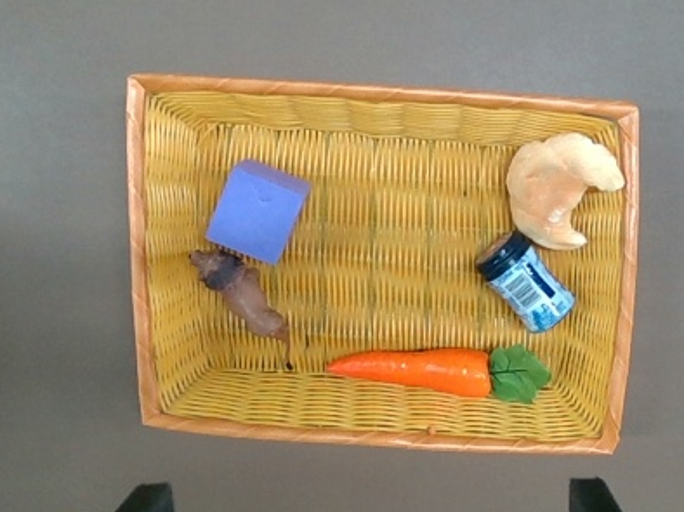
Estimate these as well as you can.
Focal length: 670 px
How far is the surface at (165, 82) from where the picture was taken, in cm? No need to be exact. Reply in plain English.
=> Seen from the camera, the surface at (165, 82) lies at a depth of 52 centimeters.
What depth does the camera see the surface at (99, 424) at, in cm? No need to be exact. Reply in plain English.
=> In this image, the depth of the surface at (99, 424) is roughly 64 centimeters.
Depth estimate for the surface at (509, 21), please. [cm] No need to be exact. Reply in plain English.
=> The picture puts the surface at (509, 21) at a depth of 55 centimeters.
